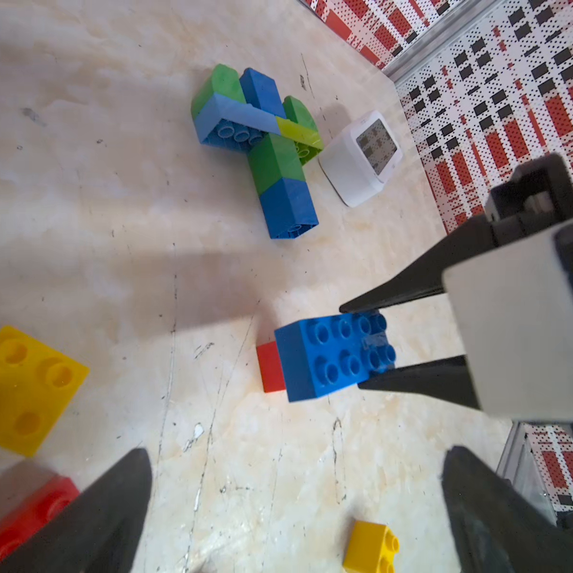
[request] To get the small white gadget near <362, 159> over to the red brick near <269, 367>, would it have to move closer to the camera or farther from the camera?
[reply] closer
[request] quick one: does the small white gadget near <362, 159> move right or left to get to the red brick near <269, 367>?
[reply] left
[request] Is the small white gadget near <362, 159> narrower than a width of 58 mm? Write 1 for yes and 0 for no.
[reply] 0
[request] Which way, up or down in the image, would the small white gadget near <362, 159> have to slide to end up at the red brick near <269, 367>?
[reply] down
